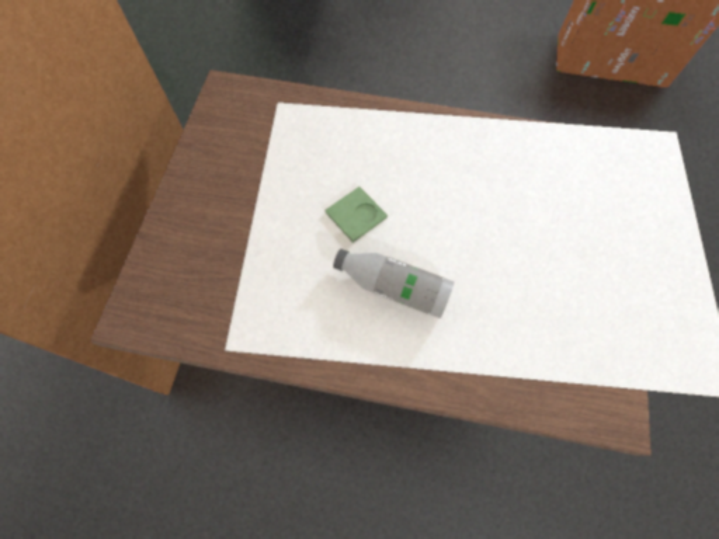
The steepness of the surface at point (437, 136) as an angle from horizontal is 0°.
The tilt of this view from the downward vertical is 23°.
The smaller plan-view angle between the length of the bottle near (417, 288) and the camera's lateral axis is 22°.
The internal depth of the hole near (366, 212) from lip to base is 0.5 cm.
